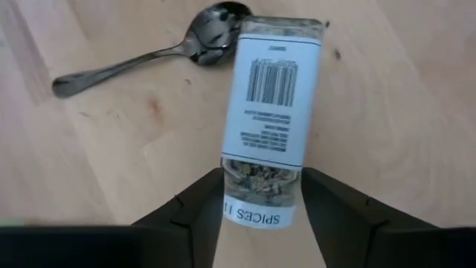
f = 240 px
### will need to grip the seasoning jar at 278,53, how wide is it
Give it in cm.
Just about 4.0cm.

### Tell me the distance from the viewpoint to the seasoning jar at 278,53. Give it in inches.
Approximately 4.5in.

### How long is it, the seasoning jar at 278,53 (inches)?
It's 4.1in long.

